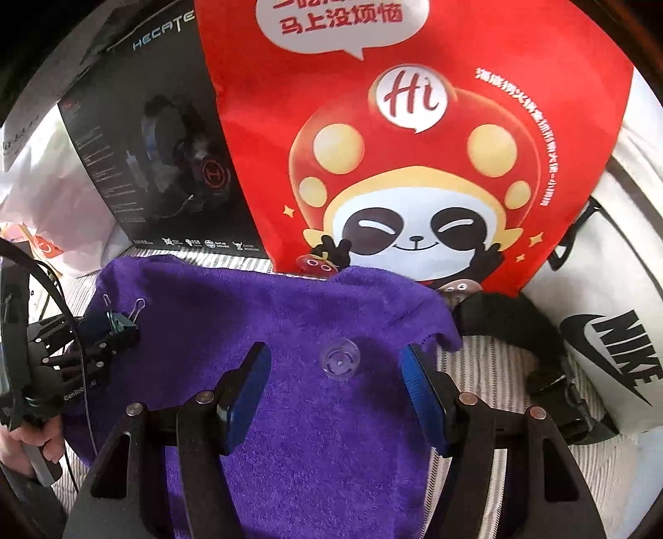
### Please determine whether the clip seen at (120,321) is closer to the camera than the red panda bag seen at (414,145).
no

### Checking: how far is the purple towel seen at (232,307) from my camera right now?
about 19.6 cm

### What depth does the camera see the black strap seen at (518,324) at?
about 16.9 cm

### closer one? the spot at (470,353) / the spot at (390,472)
the spot at (390,472)

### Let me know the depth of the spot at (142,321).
about 19.8 cm

